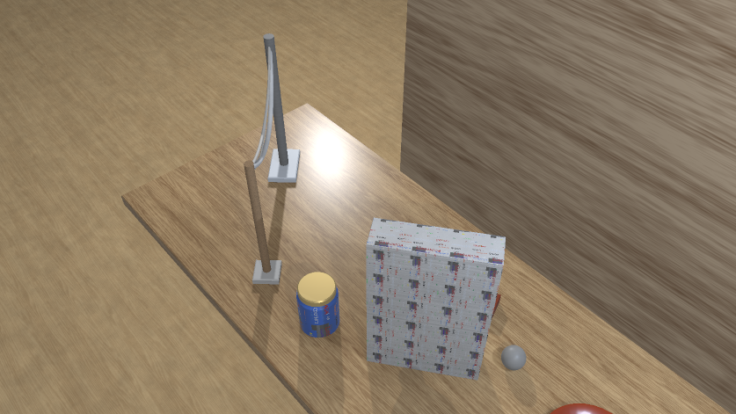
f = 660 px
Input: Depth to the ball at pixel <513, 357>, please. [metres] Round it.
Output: approx. 1.12 m
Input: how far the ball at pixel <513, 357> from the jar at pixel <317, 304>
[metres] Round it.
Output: approx. 0.35 m
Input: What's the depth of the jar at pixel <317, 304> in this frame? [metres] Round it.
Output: approx. 1.12 m
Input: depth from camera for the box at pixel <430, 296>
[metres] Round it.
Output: approx. 0.99 m
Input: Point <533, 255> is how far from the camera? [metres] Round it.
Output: approx. 1.86 m
